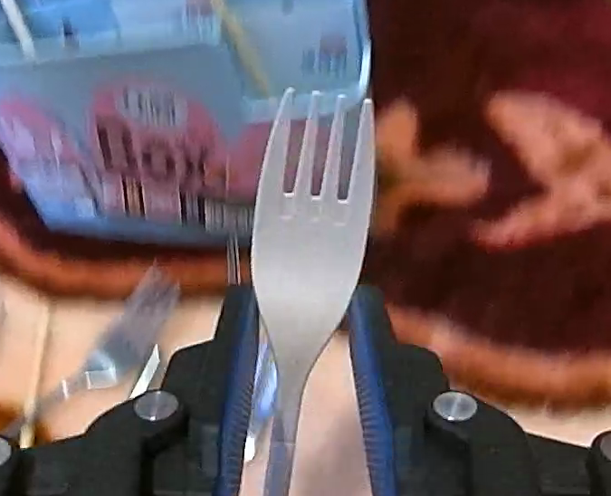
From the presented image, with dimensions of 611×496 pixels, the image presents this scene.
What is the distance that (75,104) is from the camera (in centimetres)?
21.5

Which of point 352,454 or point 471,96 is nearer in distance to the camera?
point 352,454

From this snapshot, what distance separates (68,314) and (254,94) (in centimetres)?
13.5

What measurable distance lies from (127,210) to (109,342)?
0.070 metres

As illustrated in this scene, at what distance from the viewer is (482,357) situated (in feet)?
0.651

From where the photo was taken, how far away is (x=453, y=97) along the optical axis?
1.001ft

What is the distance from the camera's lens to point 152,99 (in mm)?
207

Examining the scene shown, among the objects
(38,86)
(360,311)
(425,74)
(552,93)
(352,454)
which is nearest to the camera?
(360,311)

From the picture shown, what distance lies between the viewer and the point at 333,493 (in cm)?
17.5

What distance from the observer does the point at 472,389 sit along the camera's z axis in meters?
0.191

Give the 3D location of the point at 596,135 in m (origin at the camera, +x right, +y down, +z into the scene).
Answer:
(0.157, -0.055, 0.264)

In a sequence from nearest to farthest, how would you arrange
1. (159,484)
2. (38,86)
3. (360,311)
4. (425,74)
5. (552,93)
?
(159,484), (360,311), (38,86), (552,93), (425,74)

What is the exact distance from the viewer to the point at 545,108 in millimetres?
286

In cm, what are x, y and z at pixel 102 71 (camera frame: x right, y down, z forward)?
(-8.0, -6.7, 20.0)

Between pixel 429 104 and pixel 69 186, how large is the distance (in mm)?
202

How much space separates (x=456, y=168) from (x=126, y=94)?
0.167 m

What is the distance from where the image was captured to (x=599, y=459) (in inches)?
2.68

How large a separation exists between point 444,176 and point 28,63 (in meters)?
0.208

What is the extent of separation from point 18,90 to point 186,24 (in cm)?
8.5

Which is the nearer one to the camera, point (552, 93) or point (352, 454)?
point (352, 454)

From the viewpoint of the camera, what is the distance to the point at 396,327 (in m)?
0.214

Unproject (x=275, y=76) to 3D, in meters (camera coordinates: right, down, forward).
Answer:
(-0.014, -0.081, 0.256)

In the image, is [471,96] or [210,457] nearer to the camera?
[210,457]
